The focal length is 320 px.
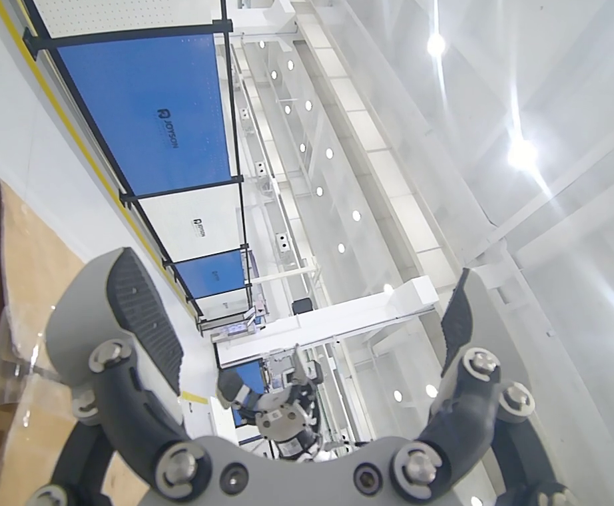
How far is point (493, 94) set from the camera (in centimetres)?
712.5

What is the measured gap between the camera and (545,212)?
6741 mm

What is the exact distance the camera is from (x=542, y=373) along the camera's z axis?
742.1 centimetres

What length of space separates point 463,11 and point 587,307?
716.9 cm

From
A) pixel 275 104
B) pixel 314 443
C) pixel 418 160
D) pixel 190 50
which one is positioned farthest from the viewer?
pixel 275 104

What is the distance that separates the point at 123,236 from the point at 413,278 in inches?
283.39

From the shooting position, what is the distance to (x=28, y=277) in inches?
7.76

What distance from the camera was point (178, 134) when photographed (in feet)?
8.458

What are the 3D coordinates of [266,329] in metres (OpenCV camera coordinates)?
(-0.972, 1.843, 7.607)

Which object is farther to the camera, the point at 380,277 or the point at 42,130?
the point at 380,277

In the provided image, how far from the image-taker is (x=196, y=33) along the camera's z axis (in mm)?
1956

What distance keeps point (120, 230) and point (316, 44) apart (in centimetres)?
1052.0

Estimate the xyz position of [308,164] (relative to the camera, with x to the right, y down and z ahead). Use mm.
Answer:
(69, -3153, 11354)

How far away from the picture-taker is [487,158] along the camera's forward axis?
7.611 meters

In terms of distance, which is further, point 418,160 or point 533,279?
point 418,160

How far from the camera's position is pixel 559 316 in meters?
6.949

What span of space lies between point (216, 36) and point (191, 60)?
23.1 cm

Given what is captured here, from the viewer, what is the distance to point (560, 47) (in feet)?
18.777

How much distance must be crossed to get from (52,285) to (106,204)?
2812mm

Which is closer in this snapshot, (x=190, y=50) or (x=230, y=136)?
(x=190, y=50)

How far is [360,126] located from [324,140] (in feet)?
5.706

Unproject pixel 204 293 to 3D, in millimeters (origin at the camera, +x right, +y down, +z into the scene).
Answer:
(-1748, 700, 5418)

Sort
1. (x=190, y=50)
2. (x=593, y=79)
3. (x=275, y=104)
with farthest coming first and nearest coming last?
(x=275, y=104) → (x=593, y=79) → (x=190, y=50)
